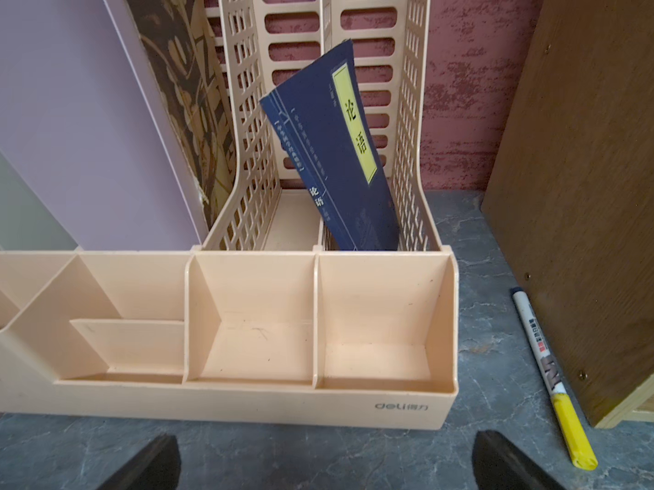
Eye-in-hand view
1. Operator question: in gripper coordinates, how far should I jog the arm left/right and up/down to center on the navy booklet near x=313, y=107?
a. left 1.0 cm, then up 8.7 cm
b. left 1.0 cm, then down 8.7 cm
a
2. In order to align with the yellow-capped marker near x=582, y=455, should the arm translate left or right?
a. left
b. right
b
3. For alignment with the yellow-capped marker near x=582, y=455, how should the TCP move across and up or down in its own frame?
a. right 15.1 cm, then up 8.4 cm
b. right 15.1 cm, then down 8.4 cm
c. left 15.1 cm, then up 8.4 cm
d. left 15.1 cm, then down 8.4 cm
b
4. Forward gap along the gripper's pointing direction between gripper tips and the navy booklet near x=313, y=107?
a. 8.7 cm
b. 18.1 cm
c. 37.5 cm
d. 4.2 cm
b
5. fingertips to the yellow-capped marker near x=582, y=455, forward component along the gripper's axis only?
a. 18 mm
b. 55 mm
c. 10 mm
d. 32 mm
b
